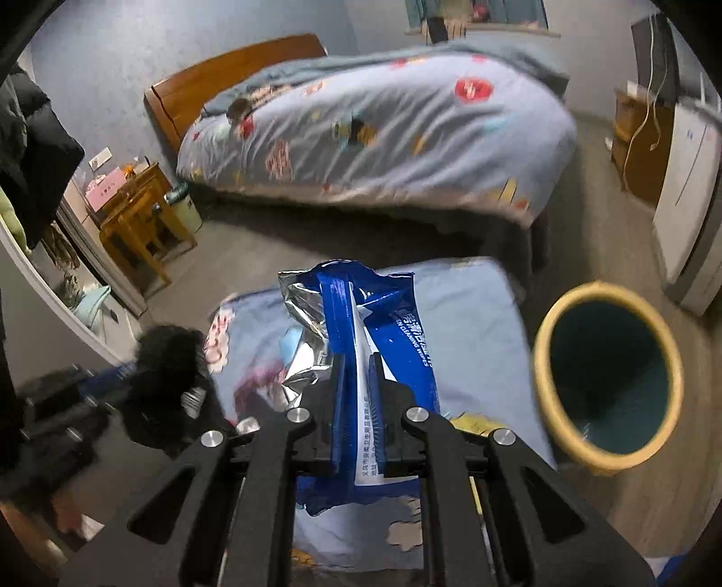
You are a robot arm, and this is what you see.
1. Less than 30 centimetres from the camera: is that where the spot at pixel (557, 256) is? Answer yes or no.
No.
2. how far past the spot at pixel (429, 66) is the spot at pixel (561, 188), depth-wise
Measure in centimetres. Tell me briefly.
By about 42.9 centimetres.
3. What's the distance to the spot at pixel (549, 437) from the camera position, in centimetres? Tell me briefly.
Looks like 21.5 centimetres.
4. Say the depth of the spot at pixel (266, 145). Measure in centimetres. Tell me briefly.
Approximately 82.7 centimetres.
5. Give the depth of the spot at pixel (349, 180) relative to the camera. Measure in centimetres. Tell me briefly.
About 66.1 centimetres.
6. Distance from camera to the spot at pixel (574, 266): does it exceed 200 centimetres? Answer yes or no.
No.
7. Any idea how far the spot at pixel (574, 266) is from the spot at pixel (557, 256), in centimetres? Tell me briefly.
Looks like 6.3 centimetres.
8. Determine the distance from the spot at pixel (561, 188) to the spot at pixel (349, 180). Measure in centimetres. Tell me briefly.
Roughly 94.7 centimetres in a straight line.
